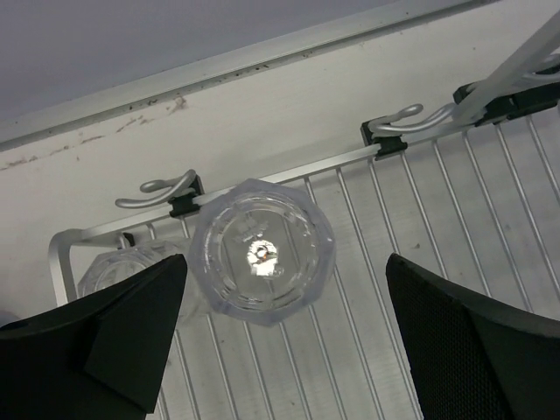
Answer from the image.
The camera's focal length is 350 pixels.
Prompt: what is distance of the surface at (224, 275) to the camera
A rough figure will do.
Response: Looks like 16 centimetres.

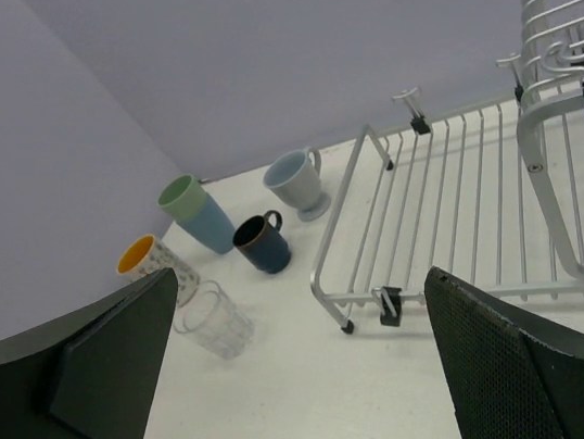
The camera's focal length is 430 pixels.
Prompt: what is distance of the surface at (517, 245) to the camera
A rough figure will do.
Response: Looks like 46 centimetres.

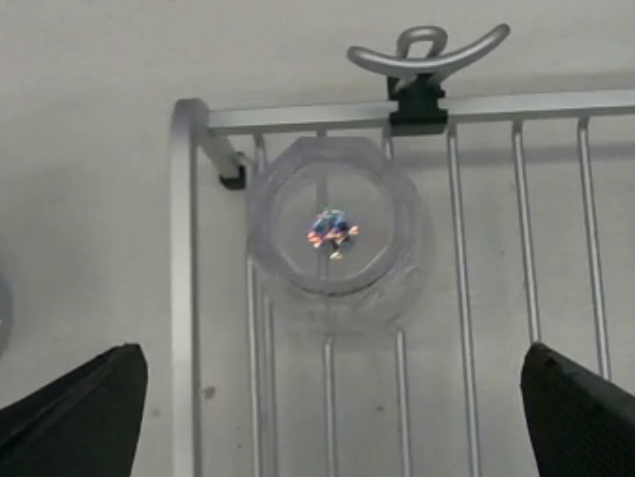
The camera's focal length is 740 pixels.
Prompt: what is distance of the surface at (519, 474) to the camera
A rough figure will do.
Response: Looks like 29 centimetres.

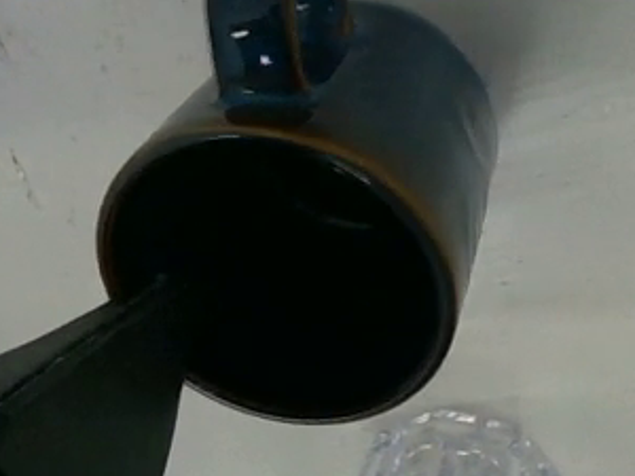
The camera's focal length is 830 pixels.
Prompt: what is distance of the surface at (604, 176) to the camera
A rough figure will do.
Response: Looks like 20 centimetres.

